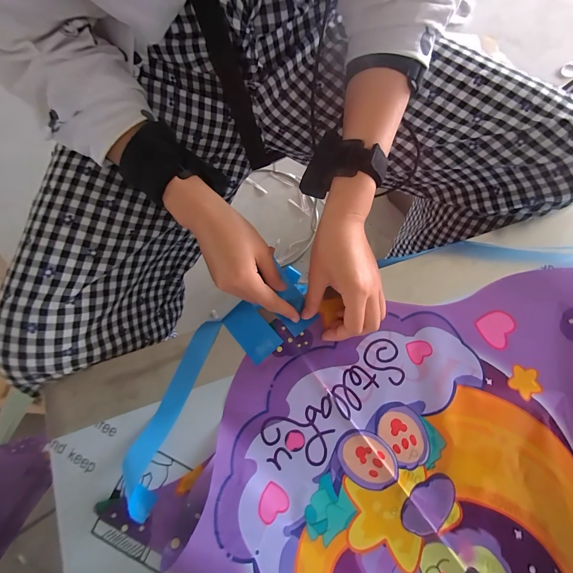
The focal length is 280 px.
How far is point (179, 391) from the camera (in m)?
0.30
